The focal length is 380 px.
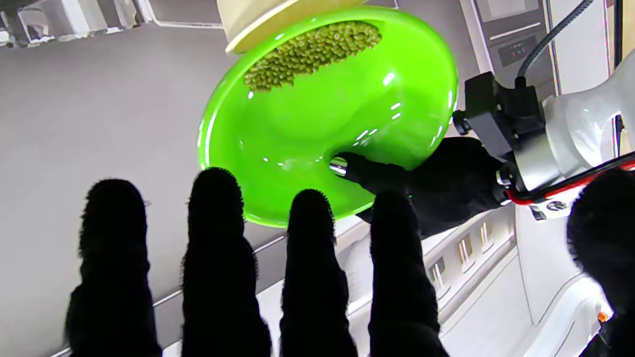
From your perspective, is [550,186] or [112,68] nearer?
[550,186]

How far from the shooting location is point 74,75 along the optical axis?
0.36 meters

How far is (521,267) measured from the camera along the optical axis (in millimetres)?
909

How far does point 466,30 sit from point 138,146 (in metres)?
0.63

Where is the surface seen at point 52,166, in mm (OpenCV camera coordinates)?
(-264, -12, 351)

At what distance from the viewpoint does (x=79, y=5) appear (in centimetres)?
35.7

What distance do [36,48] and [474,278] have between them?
823 mm

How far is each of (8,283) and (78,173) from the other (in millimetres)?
120

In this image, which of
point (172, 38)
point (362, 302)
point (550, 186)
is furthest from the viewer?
point (362, 302)

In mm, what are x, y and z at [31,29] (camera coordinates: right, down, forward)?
(-277, -144, 335)

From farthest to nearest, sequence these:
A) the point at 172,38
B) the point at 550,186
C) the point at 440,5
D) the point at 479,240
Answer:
the point at 479,240
the point at 440,5
the point at 172,38
the point at 550,186

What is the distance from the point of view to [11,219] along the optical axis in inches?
13.15

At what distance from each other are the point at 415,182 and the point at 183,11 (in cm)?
31.9

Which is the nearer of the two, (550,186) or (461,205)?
(550,186)

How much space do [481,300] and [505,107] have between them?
62.9cm

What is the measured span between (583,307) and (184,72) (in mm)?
1168

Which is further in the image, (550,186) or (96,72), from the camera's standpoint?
(96,72)

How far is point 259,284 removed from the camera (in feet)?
1.53

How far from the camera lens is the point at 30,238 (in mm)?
342

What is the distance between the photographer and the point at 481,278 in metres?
0.82

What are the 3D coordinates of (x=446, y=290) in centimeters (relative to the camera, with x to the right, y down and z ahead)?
(24.6, 21.6, 74.9)

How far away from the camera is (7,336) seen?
1.096 feet

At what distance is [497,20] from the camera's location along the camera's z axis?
806mm
